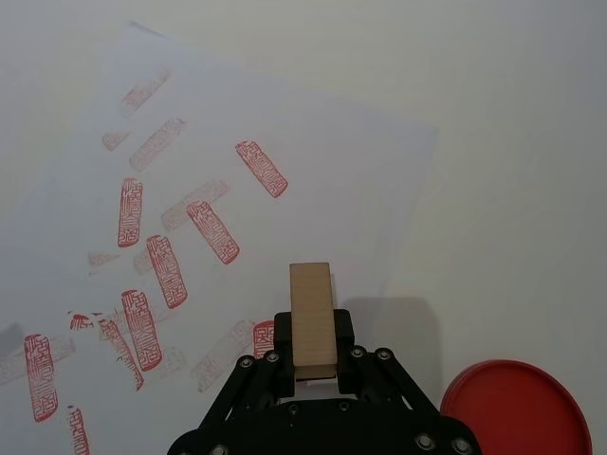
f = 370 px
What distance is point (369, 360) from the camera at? 143 mm
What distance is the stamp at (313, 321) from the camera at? 150 mm
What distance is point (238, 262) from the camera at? 202 mm
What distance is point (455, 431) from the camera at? 111 mm
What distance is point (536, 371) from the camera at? 177 mm
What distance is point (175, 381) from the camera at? 185 mm
